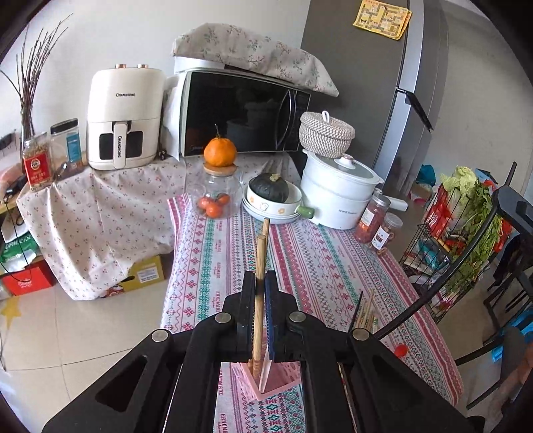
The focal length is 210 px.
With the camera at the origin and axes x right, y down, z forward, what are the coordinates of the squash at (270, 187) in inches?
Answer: (1.1, -3.8, 20.2)
